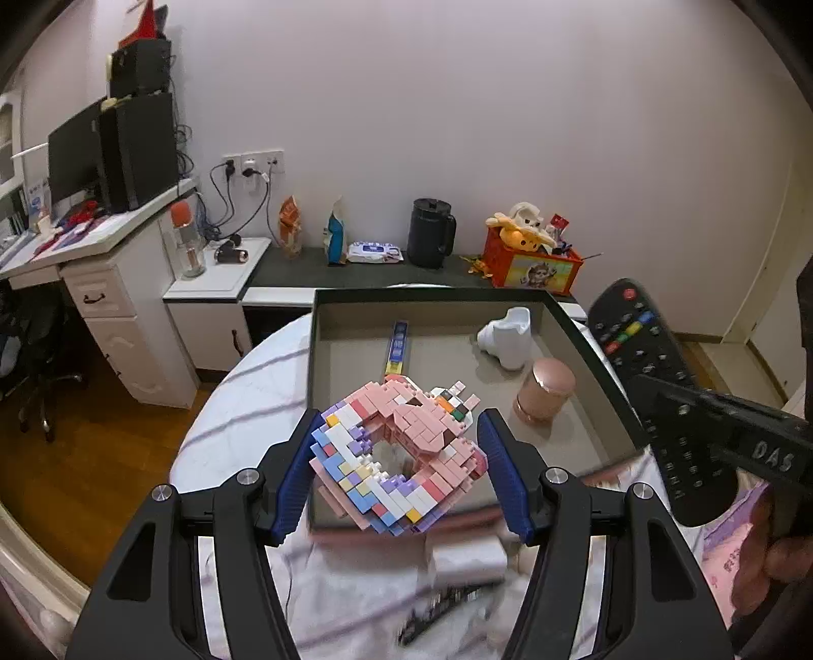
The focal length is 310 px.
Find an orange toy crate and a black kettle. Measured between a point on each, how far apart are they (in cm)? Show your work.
Orange toy crate: pixel (514, 269), depth ≈ 99.1 cm
Black kettle: pixel (433, 225), depth ≈ 97.4 cm
Gap in the image plane ≈ 31.0 cm
Depth gap = 99.1 - 97.4 = 1.7 cm
Distance = sqrt(gap in the image plane^2 + depth gap^2) = sqrt(31.0^2 + 1.7^2) = 31.0 cm
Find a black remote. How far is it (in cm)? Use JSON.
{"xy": [625, 322], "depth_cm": 14.3}
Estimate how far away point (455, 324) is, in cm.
36.3
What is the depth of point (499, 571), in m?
0.15
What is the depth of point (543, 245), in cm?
98.0
